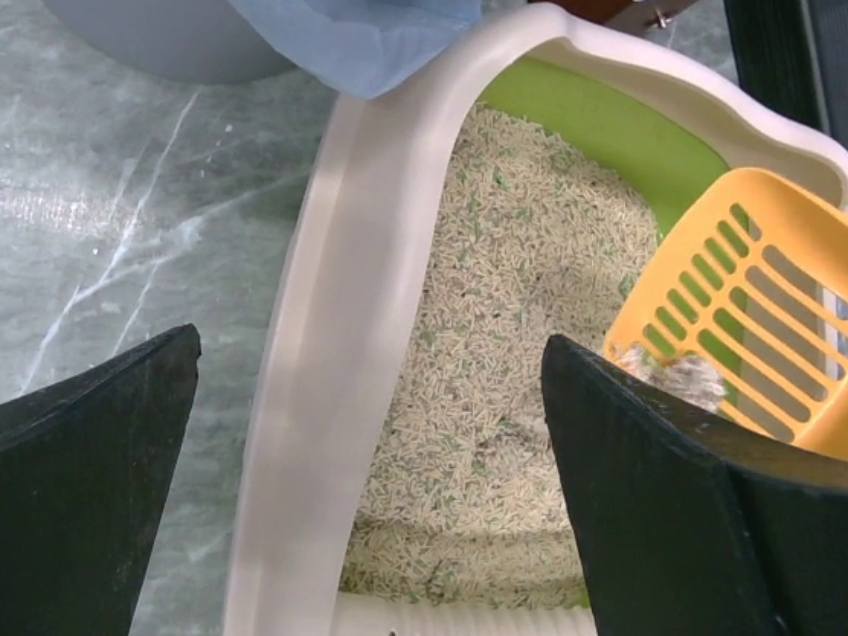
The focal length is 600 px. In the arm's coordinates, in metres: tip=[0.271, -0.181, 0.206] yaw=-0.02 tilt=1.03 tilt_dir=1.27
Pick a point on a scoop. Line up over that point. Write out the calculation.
Scoop: at (761, 316)
Going straight down, the gripper lands at: (268, 335)
Error right in the image: about 0.175 m
Error up in the image: about 0.010 m
Image right, in the arm's axes = (cos(yaw), sin(yaw)) = (cos(-0.02), sin(-0.02)) = (1.000, -0.020)
Image up, in the arm's axes = (-sin(yaw), cos(yaw)) = (0.020, 1.000)
Move = error right * image right + error up * image up = 0.175 * (1.000, -0.020) + 0.010 * (0.020, 1.000) = (0.175, 0.007) m
Goal = tip + move = (0.271, -0.181) + (0.175, 0.007) = (0.446, -0.174) m
Length of the move = sqrt(0.175^2 + 0.007^2) = 0.175 m
Lined up to begin with (within 0.02 m)? 0.175 >= 0.02, so no
